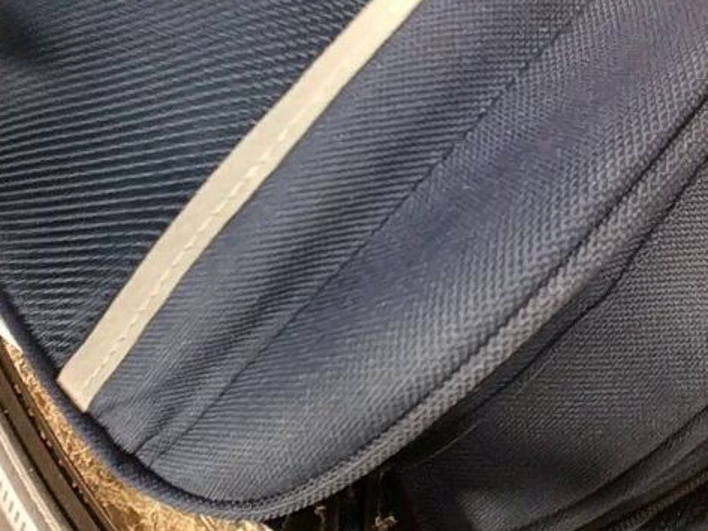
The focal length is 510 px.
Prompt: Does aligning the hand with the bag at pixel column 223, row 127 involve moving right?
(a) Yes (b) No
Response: b

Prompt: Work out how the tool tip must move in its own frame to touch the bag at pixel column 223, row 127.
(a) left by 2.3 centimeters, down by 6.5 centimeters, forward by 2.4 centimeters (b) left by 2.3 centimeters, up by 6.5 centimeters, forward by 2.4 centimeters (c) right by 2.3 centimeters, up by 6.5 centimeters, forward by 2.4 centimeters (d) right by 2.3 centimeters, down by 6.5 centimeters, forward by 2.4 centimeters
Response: b

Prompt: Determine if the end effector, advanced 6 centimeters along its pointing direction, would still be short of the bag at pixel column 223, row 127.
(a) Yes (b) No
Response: b

